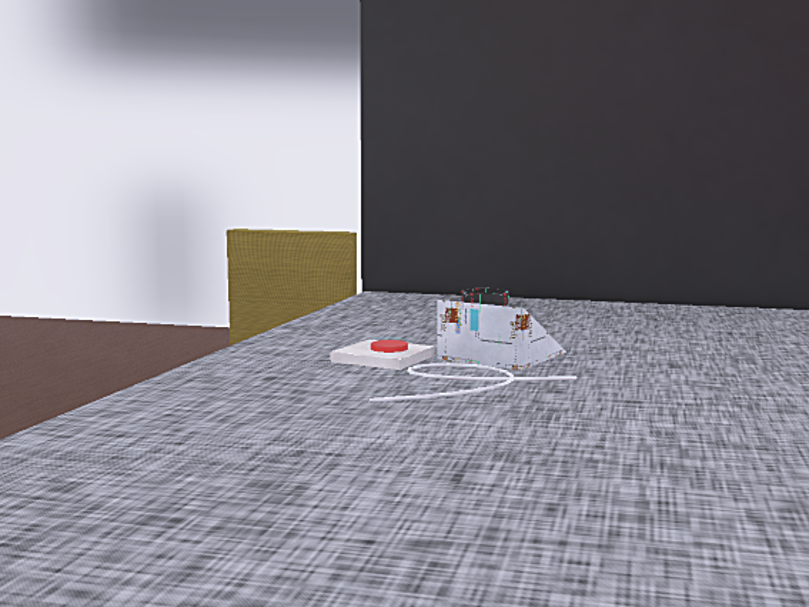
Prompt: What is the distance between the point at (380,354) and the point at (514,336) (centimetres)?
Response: 14.6

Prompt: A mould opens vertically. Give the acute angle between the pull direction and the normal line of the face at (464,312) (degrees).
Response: 90

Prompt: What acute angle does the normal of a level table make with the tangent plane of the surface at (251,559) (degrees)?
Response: 90

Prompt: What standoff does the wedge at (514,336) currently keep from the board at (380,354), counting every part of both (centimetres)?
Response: 1.0

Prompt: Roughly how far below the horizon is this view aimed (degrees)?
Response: 8

